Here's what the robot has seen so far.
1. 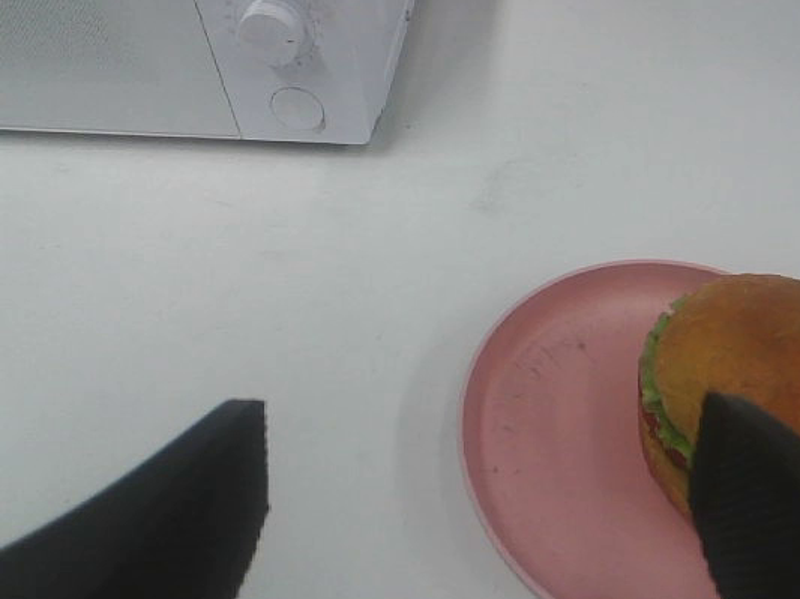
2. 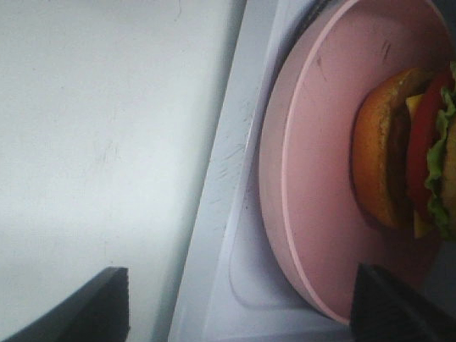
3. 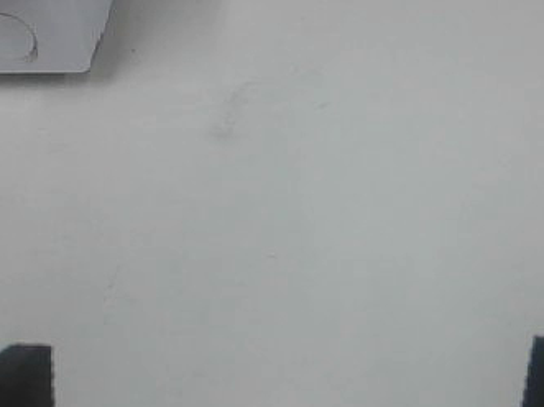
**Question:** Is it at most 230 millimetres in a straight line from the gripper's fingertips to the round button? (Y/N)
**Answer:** N.

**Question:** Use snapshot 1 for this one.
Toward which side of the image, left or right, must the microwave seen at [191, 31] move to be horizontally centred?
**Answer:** right

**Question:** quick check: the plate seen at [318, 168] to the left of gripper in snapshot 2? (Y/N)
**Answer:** N.

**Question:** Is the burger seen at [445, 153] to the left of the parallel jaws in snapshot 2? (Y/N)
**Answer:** N.

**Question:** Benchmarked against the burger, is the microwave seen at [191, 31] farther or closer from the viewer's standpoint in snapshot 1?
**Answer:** farther

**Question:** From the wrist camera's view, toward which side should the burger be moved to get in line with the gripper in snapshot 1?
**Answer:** left

